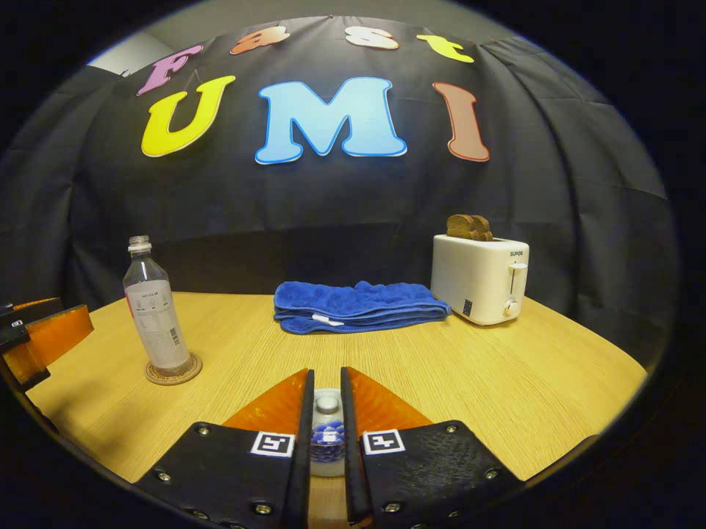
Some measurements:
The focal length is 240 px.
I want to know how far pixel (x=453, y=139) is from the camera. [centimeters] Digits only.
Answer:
54
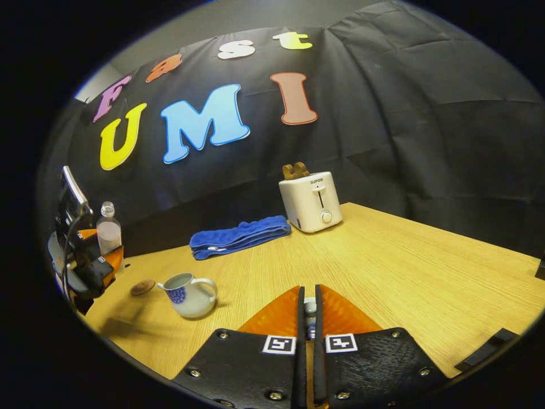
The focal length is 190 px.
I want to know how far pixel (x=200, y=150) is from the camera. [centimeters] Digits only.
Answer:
64
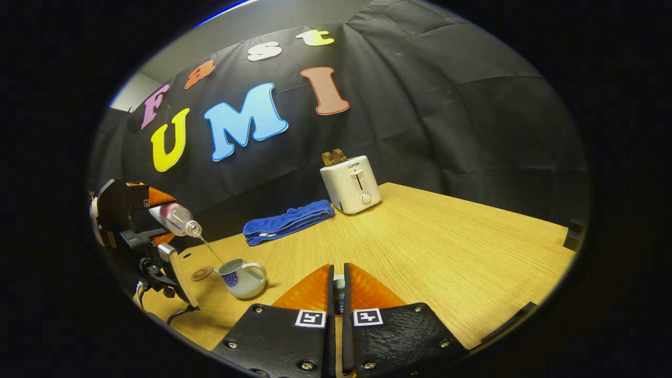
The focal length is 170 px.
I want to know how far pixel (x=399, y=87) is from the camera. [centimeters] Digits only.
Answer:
57
